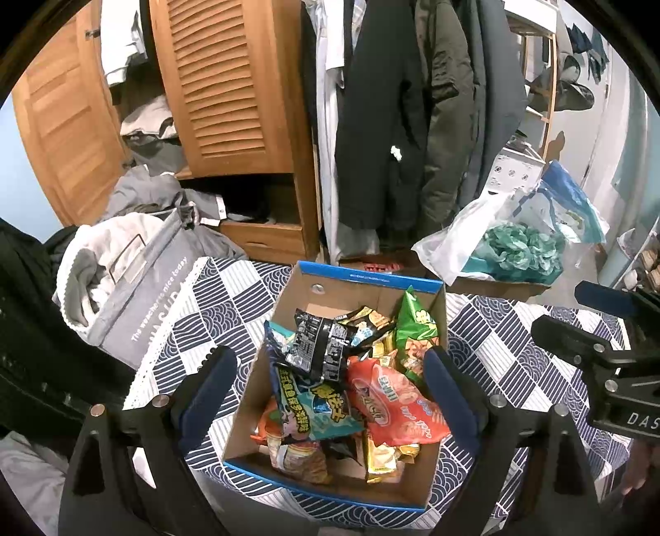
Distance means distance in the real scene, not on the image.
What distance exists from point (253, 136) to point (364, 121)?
1.032ft

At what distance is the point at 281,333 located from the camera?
320mm

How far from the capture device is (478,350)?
36.1cm

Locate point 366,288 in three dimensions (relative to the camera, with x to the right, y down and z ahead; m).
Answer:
(0.059, 0.017, 0.389)

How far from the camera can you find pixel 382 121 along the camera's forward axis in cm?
46.1

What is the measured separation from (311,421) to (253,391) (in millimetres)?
85

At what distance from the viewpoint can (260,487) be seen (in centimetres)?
25.3

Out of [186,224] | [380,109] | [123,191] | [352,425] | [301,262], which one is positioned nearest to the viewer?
[352,425]

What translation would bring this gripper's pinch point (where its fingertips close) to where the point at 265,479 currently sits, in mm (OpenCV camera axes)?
(-64, 172, 61)

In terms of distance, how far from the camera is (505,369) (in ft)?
1.12

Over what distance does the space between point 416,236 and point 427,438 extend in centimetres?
52.9

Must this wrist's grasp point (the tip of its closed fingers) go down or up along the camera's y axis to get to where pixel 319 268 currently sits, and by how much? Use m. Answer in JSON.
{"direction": "up", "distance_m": 0.049}

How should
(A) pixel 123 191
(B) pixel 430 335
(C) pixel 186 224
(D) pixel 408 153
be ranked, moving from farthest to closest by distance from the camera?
(C) pixel 186 224, (A) pixel 123 191, (D) pixel 408 153, (B) pixel 430 335

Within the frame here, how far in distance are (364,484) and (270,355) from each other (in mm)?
227

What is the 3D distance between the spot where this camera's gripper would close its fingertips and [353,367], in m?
0.18

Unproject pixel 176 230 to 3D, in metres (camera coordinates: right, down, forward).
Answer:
(-0.341, -0.106, 0.486)

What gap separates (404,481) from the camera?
25.0 cm

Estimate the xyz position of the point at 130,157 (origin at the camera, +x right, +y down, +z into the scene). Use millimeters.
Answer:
(-831, -504, 724)

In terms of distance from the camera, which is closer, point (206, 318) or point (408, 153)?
point (206, 318)

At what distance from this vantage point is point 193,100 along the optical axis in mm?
514

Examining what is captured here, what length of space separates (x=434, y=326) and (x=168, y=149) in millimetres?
1008

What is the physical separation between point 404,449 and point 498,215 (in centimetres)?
64.2

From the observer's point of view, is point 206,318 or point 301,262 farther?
point 206,318

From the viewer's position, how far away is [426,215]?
564mm

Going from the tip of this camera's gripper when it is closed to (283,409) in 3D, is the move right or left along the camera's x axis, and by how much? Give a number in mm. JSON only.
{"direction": "left", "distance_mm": 46}

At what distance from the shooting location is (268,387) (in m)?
0.30

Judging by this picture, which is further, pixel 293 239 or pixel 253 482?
pixel 293 239
